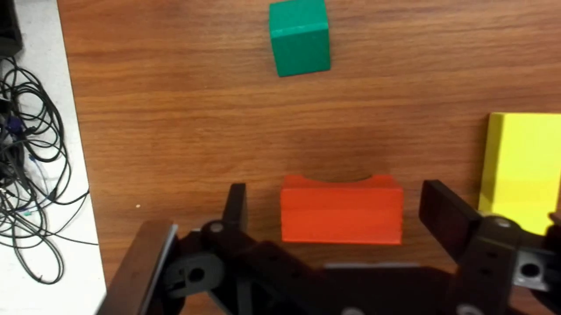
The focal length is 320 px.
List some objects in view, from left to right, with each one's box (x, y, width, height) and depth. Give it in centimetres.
1. black cable bundle: [0, 58, 97, 226]; 103.5 cm
2. green block: [270, 0, 60, 77]; 16.0 cm
3. red block: [281, 175, 122, 69]; 16.2 cm
4. yellow block: [479, 113, 82, 122]; 16.0 cm

